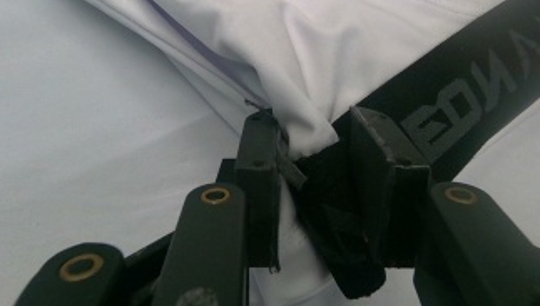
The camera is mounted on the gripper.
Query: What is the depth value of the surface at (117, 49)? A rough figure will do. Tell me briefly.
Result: From the lens, the surface at (117, 49) is about 11 cm away.
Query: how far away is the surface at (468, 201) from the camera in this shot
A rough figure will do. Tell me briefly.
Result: Along the camera's viewing axis, the surface at (468, 201) is 7 cm out.
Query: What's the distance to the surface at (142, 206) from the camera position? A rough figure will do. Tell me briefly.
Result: From where the picture was taken, the surface at (142, 206) is about 10 cm away.
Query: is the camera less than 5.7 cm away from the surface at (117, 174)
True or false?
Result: False
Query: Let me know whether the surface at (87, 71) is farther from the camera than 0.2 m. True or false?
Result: False
